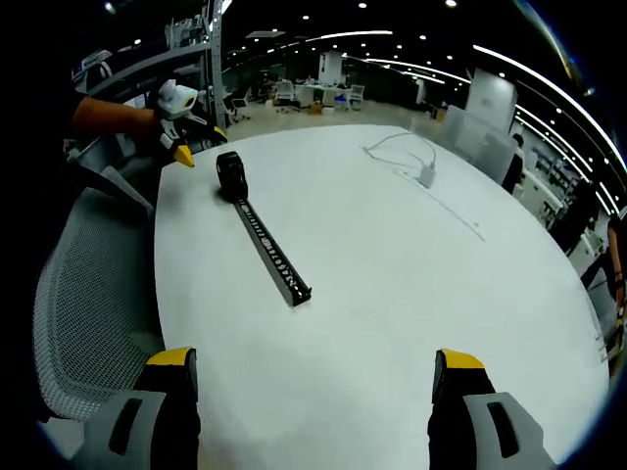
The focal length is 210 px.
Input: I'm checking: the spot at x=248, y=175 further than 20 centimeters from the camera?
Output: Yes.
Input: Of the spot at x=371, y=198 and the spot at x=205, y=220, which has the smaller depth?
Output: spot at x=205, y=220
Input: Compare the depth of the spot at x=414, y=340 and the spot at x=192, y=354; which is closer to the camera?
Output: spot at x=192, y=354
Input: Would you say the spot at x=314, y=225 lies more than 62 centimeters from where the camera is?
Output: No.
Input: Checking: how far is the spot at x=247, y=180 from my camera right now? Give it in cm. Roughly is fine. Digits only.
Output: 40
Input: What is the direct line distance between the spot at x=205, y=220 and the spot at x=414, y=340? Give it in cm. Roughly is fine. Digits only.
Output: 36
Input: Give an estimate of the distance between the spot at x=314, y=225 and the spot at x=192, y=354. Give it in cm. Roughly is fine. Digits only.
Output: 26
